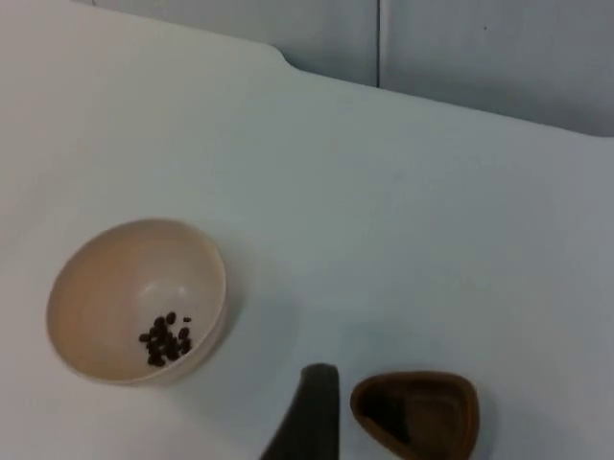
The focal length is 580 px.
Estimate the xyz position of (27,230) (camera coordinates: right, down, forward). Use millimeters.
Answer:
(-285, -17, 605)

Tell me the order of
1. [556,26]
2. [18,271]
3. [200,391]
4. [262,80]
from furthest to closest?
[262,80] → [18,271] → [556,26] → [200,391]

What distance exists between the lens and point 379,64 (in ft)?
2.167

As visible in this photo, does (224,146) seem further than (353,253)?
Yes

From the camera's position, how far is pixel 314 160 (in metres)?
0.622

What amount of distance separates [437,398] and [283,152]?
12.15 inches

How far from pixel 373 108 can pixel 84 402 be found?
1.376 ft

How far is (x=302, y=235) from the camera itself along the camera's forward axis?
570mm

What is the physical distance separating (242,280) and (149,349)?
0.103 meters

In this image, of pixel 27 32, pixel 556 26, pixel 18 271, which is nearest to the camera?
pixel 556 26

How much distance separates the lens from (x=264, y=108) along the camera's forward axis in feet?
2.204

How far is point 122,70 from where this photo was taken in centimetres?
73.2

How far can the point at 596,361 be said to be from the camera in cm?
47.4

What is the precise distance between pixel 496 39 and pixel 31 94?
542 millimetres

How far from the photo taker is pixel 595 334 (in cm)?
48.6

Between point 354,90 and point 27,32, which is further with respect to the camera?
point 27,32

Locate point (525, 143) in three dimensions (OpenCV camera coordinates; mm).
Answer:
(226, -107, 606)

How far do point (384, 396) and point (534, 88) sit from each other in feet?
1.174

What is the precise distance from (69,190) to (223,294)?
26.8 cm

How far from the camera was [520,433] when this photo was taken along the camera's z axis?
0.449 meters

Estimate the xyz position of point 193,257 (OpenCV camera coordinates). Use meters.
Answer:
(-0.100, 0.009, 0.523)

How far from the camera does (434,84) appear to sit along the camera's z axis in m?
0.653

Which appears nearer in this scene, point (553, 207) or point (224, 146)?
point (553, 207)
